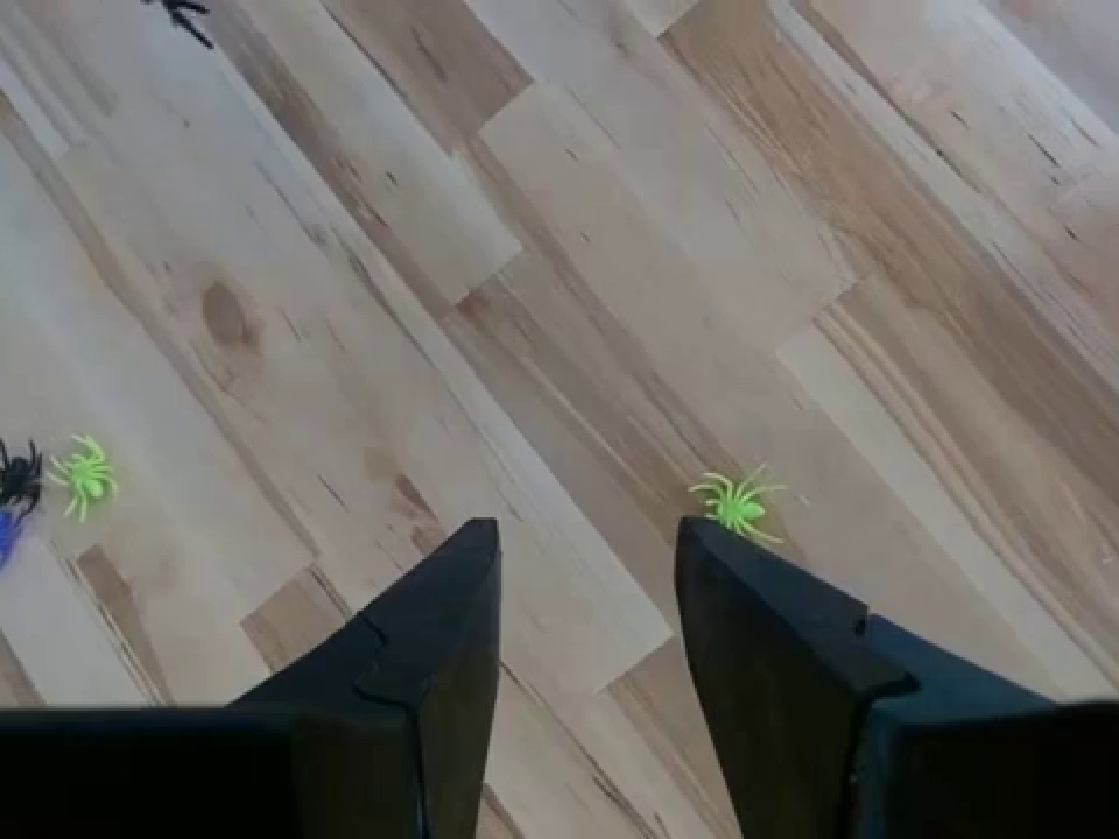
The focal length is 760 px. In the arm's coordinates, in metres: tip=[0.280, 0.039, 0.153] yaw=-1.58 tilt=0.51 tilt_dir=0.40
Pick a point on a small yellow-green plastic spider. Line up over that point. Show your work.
Small yellow-green plastic spider: pixel (85, 469)
Going straight down, the gripper lands at: (655, 519)
Error right in the image ≈ -0.230 m
Error up in the image ≈ 0.018 m
Image right, in the arm's axes = (cos(yaw), sin(yaw)) = (cos(-1.58), sin(-1.58)) = (-0.009, -1.000)
Image up, in the arm's axes = (-sin(yaw), cos(yaw)) = (1.000, -0.009)
Move = error right × image right + error up × image up = -0.230 × (-0.009, -1.000) + 0.018 × (1.000, -0.009) = (0.020, 0.230) m
Target = tip + move = (0.280, 0.039) + (0.020, 0.230) = (0.300, 0.269) m
Distance to move = √(0.020² + 0.230²) = 0.231 m
Lined up before the move (within 0.02 m)? 0.231 ≥ 0.02, so no
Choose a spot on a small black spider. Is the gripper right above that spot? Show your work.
Small black spider: pixel (17, 485)
Going straight down, the gripper lands at: (655, 519)
Error right in the image ≈ -0.262 m
Error up in the image ≈ 0.012 m
Image right, in the arm's axes = (cos(yaw), sin(yaw)) = (cos(-1.58), sin(-1.58)) = (-0.009, -1.000)
Image up, in the arm's axes = (-sin(yaw), cos(yaw)) = (1.000, -0.009)
Move = error right × image right + error up × image up = -0.262 × (-0.009, -1.000) + 0.012 × (1.000, -0.009) = (0.014, 0.262) m
Target = tip + move = (0.280, 0.039) + (0.014, 0.262) = (0.294, 0.301) m
Distance to move = √(0.014² + 0.262²) = 0.262 m
Lined up (within 0.02 m)? 0.262 ≥ 0.02, so no
